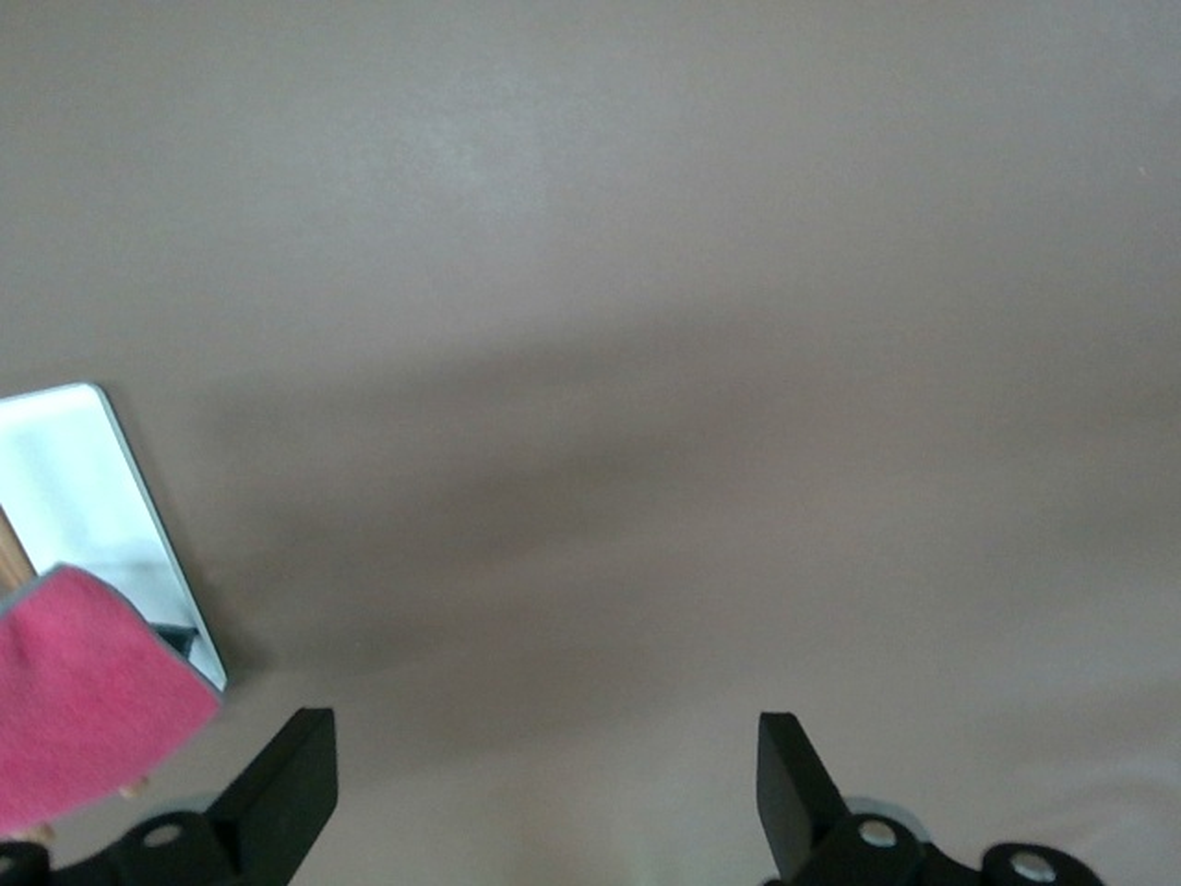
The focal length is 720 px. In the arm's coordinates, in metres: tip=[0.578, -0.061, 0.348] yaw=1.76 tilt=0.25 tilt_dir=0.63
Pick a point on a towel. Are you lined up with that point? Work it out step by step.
Towel: pixel (83, 693)
Where the gripper would land: (526, 386)
Gap right in the image ≈ -0.254 m
Gap up in the image ≈ -0.135 m
Image right, in the arm's axes = (cos(yaw), sin(yaw)) = (cos(1.76), sin(1.76)) = (-0.188, 0.982)
Image up, in the arm's axes = (-sin(yaw), cos(yaw)) = (-0.982, -0.188)
Move = gap right × image right + gap up × image up = -0.254 × (-0.188, 0.982) + (-0.135) × (-0.982, -0.188) = (0.180, -0.224) m
Goal = tip + move = (0.578, -0.061) + (0.180, -0.224) = (0.758, -0.285) m
Distance to move = √(0.180² + (-0.224)²) = 0.287 m
Lined up (within 0.02 m)? 0.287 ≥ 0.02, so no
